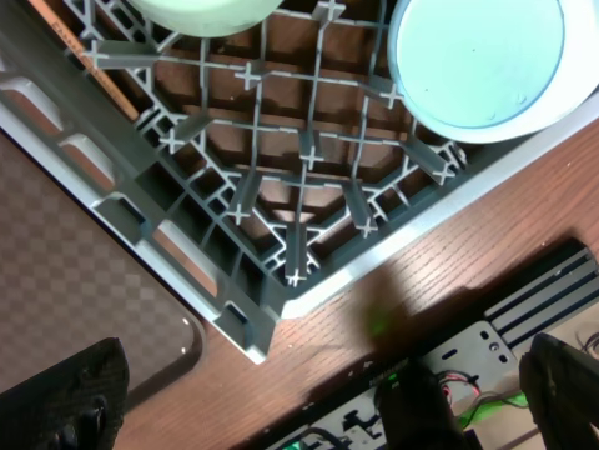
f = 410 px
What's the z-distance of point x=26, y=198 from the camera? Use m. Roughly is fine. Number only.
0.33
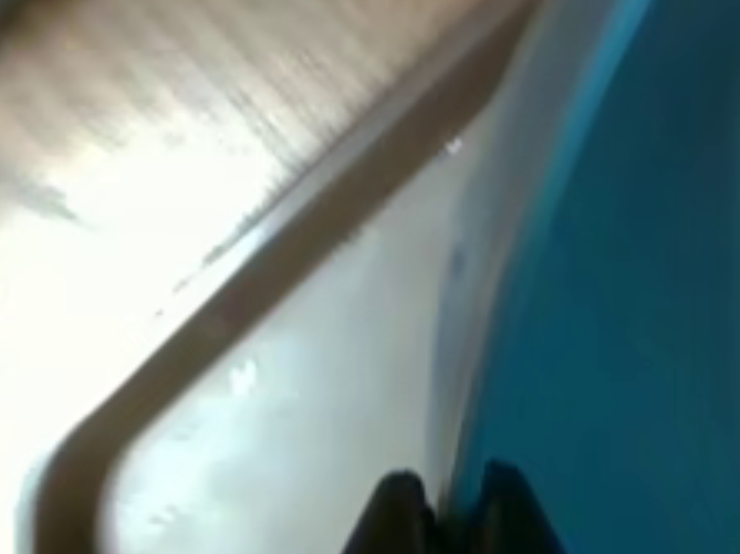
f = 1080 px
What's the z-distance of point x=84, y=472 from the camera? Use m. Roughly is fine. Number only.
0.23
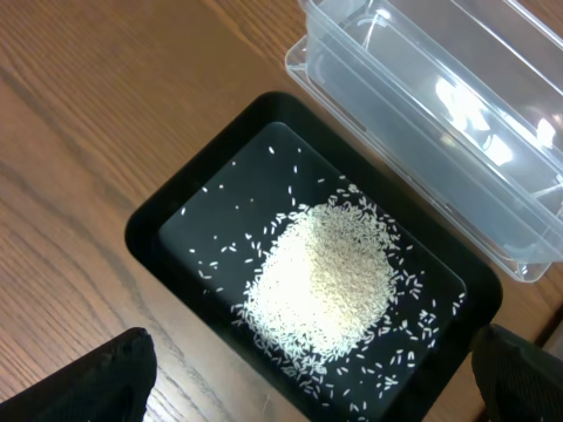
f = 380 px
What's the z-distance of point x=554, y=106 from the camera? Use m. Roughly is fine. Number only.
0.33
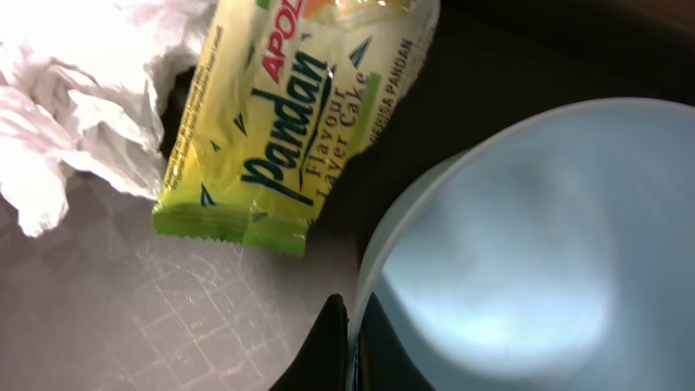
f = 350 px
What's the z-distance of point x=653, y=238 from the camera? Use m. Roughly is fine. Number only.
0.12
